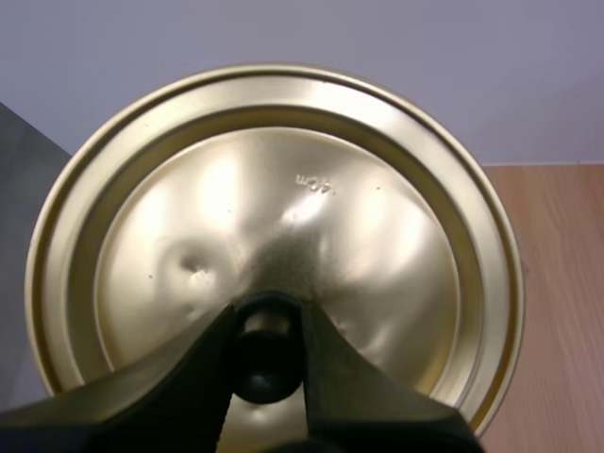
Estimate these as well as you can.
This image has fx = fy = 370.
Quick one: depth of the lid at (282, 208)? It's about 14.5 cm away.
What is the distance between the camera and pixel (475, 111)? Approximately 34.1 cm.
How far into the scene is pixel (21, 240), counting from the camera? The depth is 139.1 cm.
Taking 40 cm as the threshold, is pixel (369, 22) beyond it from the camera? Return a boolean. false
